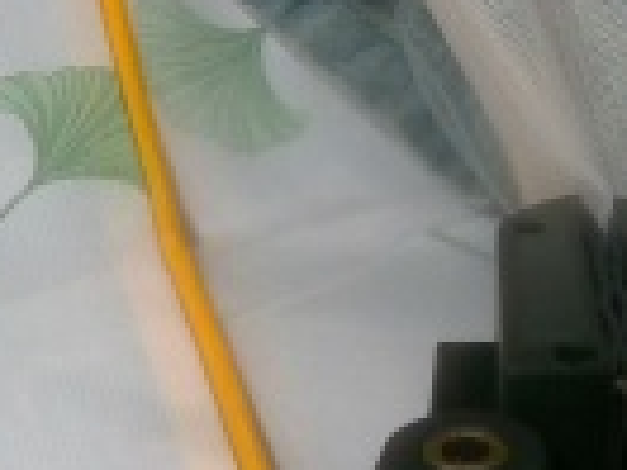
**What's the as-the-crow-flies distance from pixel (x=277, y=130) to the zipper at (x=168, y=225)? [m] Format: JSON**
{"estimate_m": 0.033}

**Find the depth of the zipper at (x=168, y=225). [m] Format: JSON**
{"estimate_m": 0.224}

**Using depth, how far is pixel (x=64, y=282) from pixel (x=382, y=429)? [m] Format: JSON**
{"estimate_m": 0.073}

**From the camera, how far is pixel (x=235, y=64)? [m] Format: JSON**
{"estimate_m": 0.246}

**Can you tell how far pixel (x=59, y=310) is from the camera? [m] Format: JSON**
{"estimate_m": 0.219}

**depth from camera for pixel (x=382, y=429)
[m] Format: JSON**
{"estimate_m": 0.198}

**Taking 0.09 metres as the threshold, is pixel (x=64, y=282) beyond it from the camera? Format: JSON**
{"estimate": true}

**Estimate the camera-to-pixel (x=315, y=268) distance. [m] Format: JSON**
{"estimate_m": 0.217}

